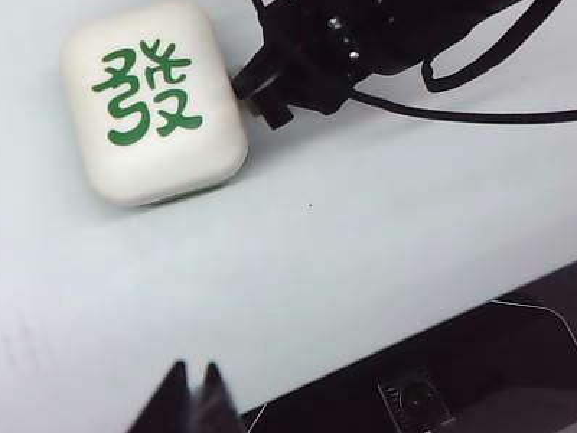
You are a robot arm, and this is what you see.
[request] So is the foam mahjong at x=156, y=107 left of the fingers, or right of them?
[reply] That's left.
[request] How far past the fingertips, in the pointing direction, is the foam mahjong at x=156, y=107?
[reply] About 9.2 in.
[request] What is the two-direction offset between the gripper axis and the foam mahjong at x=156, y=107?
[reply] Move the gripper 1.8 in left and 3.0 in down.
